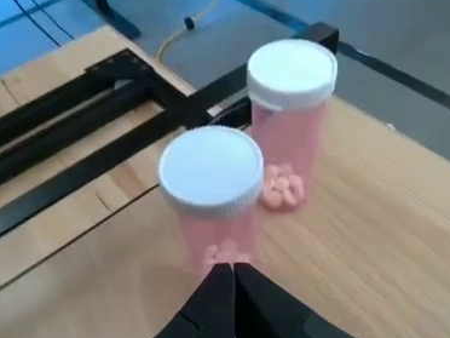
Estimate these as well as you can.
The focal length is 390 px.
Query: From this photo, how wide is the pink medicine bottle at (293, 64), in mm? Return JSON.
Result: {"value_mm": 23}
Query: Please report the distance between the lens and the pink medicine bottle at (293, 64). In mm, please. Return JSON.
Result: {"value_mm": 114}
